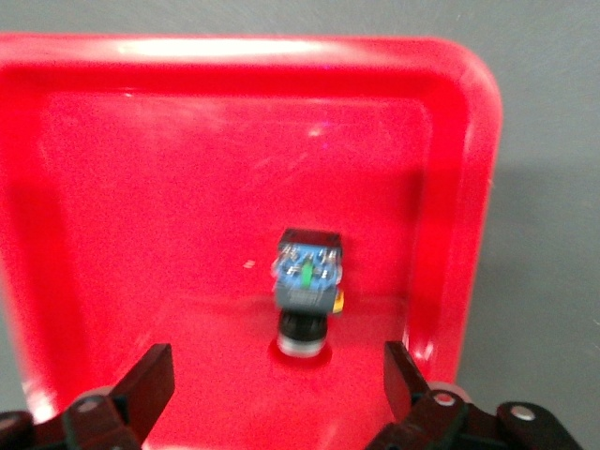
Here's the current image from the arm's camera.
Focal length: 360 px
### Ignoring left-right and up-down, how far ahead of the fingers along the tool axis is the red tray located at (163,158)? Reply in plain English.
The gripper's remaining advance to be level with the red tray located at (163,158) is 52 mm.

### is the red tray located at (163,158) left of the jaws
Yes.

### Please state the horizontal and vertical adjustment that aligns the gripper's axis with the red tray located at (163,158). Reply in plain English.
Aligning the claw with the red tray located at (163,158) in the tool frame takes 69 mm left and 98 mm up.

